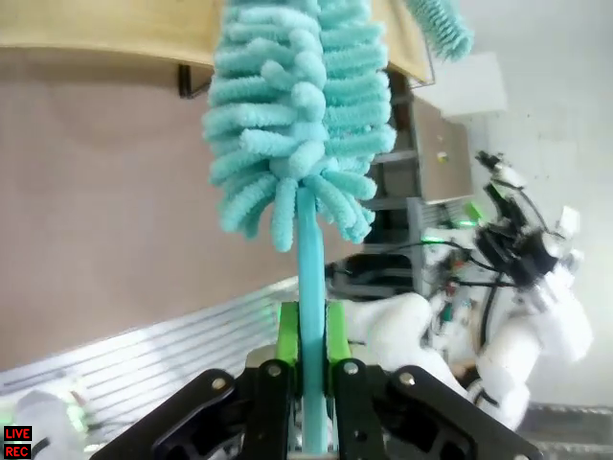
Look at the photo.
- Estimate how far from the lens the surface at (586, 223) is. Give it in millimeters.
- 2420 mm
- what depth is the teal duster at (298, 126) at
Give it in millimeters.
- 119 mm
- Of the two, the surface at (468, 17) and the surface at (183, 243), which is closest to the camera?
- the surface at (183, 243)
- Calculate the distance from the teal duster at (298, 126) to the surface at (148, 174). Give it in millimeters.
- 541 mm
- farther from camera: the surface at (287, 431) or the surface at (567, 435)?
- the surface at (567, 435)
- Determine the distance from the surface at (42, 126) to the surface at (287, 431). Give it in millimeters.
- 578 mm
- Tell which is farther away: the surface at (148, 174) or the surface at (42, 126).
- the surface at (148, 174)
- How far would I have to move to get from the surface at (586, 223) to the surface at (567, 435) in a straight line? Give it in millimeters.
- 2060 mm
